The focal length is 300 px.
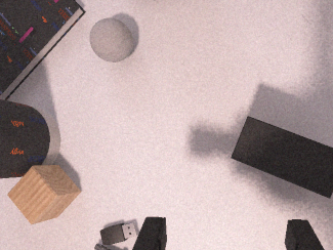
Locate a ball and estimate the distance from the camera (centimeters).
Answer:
(111, 40), 26.4 centimeters

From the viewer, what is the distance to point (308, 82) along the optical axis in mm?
241

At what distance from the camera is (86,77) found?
0.308 m

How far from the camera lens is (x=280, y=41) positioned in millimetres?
252

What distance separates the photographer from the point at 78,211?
296 millimetres

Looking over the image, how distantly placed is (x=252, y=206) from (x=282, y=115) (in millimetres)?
81

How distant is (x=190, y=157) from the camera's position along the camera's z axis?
267 mm

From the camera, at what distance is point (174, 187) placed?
0.879 feet

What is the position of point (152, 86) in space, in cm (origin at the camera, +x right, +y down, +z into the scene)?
(-1.2, -3.5, 28.5)

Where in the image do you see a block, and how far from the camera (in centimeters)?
(43,193), 26.8 centimeters

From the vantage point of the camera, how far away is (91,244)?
28.8 centimetres

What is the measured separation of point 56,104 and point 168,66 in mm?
118

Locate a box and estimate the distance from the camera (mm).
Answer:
[289, 156], 175 mm

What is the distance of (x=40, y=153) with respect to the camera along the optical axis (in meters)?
0.287

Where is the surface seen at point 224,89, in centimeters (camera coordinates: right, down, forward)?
(5.2, -3.1, 26.3)

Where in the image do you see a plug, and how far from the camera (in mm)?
[118, 233], 272 mm
